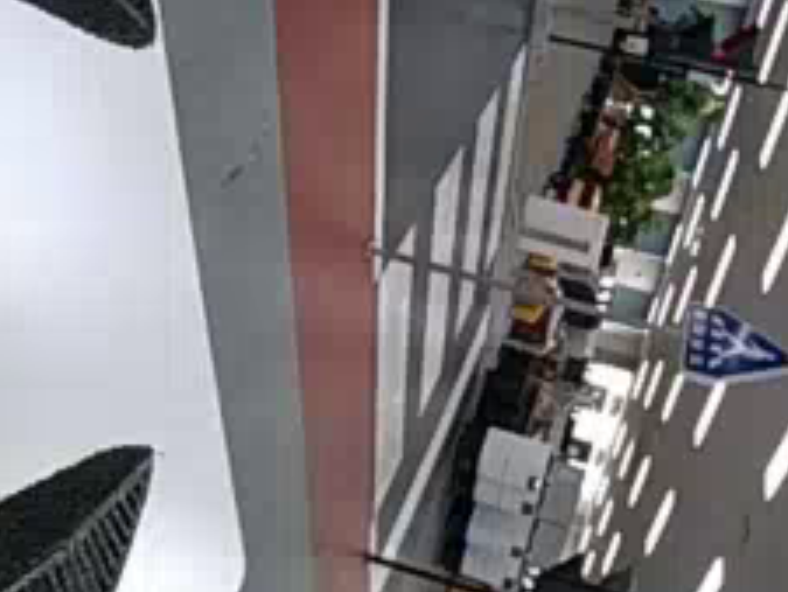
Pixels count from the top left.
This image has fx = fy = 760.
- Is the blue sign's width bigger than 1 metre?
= no
